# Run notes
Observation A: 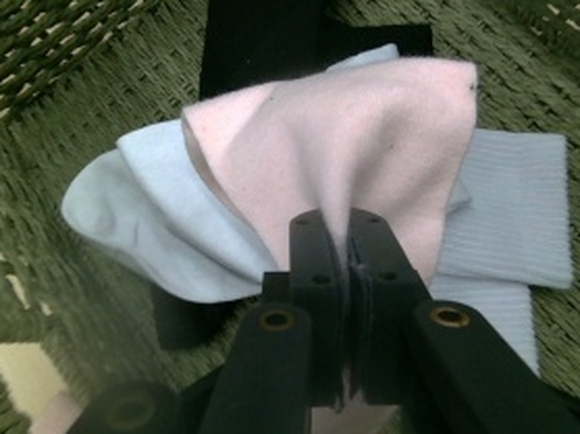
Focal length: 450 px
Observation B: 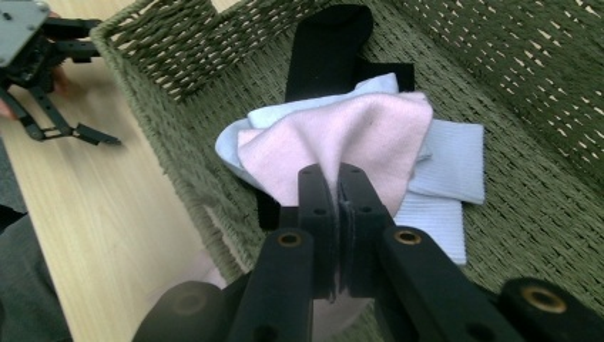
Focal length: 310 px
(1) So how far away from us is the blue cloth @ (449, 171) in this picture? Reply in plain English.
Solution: It's roughly 25 centimeters from the lens.
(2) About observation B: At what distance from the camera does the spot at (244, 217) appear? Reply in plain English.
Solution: Estimated at 27 centimeters.
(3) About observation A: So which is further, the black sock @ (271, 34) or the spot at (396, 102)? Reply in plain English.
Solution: I'd go with the black sock @ (271, 34).
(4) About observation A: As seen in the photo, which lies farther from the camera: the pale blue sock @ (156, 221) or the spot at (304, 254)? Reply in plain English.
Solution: My answer is the pale blue sock @ (156, 221).
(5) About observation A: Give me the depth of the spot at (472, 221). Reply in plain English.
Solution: Looks like 19 centimeters.
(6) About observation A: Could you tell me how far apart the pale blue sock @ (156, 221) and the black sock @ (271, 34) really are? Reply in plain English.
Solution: roughly 10 centimeters
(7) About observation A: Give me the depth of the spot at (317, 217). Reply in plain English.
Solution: That's 12 centimeters.
